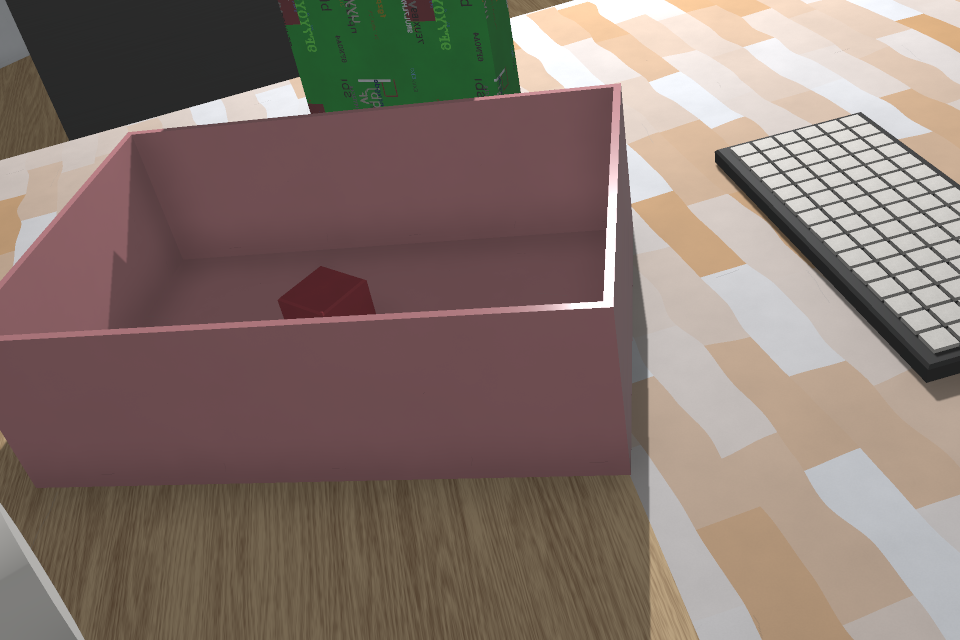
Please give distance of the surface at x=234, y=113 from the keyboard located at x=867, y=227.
about 67.7 cm
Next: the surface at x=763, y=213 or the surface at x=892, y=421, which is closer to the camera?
the surface at x=892, y=421
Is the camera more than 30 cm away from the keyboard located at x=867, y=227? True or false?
true
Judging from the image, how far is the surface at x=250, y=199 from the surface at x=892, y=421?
about 49.8 cm
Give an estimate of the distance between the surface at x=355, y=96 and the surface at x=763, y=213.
about 37.5 cm
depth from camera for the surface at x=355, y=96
about 89.5 cm
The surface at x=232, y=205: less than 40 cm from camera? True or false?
false
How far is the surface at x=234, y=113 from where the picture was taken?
about 107.7 cm
